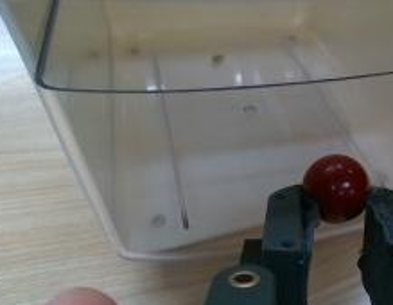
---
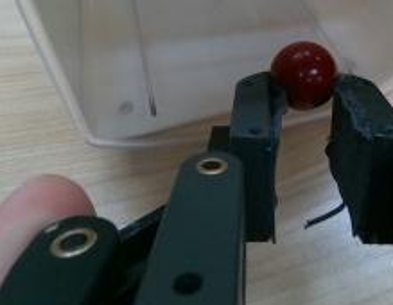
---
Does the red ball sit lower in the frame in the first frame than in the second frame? yes
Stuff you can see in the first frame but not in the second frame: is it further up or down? up
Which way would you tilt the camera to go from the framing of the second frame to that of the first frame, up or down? up
